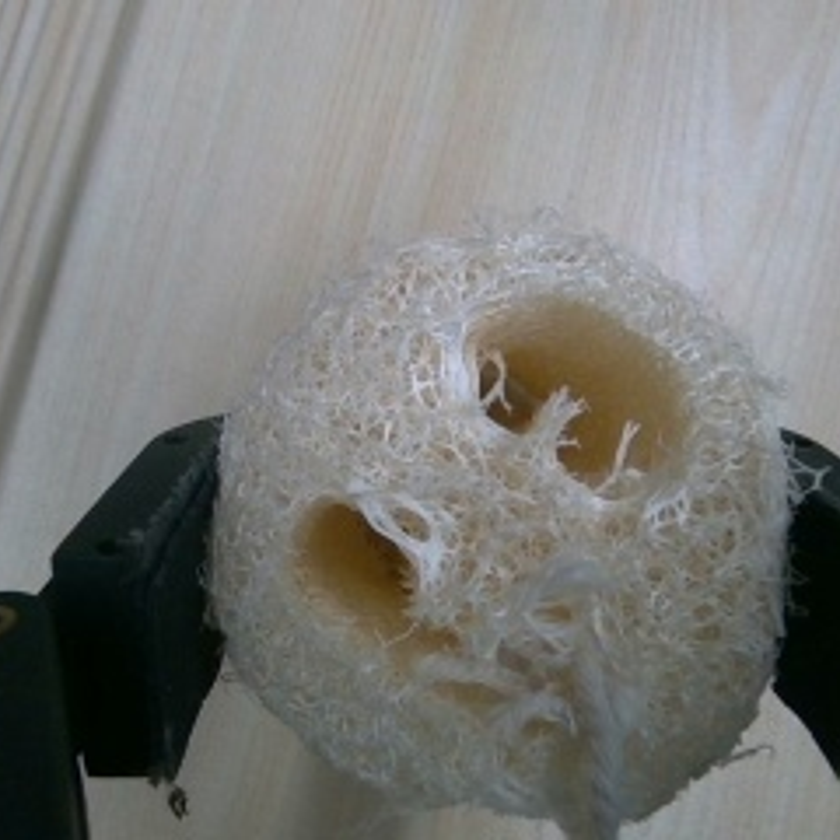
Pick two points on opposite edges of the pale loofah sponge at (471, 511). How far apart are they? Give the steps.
Actual span: about 5.8 cm
Opposite edges: (222, 463), (782, 573)
Span in the image = sqrt((782 - 222)^2 + (573 - 463)^2) = 571 px
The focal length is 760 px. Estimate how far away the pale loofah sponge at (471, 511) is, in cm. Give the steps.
Distance = focal length * actual span / span in the image = 760 * 5.8 / 571 = 7.7 cm
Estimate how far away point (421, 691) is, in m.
0.070
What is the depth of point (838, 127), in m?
0.175
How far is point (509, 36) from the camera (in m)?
0.171
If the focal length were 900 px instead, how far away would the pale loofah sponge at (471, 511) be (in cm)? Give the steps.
Distance = focal length * actual span / span in the image = 900 * 5.8 / 571 = 9.1 cm
